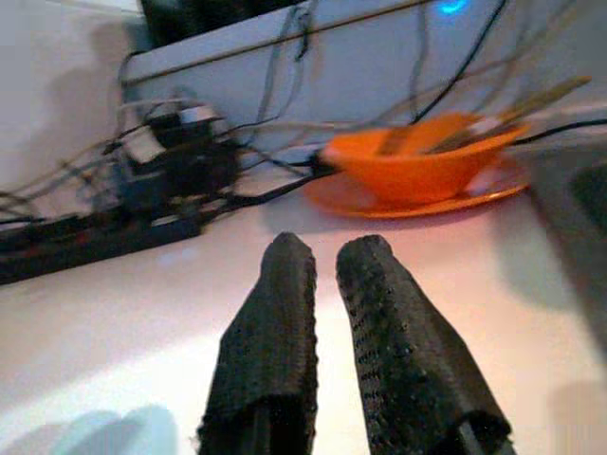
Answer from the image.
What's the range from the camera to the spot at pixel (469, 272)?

approx. 0.238 meters

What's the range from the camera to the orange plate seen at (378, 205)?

approx. 0.366 meters

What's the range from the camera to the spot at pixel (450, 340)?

approx. 0.065 meters

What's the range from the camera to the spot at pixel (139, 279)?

approx. 0.332 meters

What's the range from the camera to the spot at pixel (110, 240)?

approx. 0.400 meters

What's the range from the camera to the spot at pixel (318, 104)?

approx. 0.573 meters

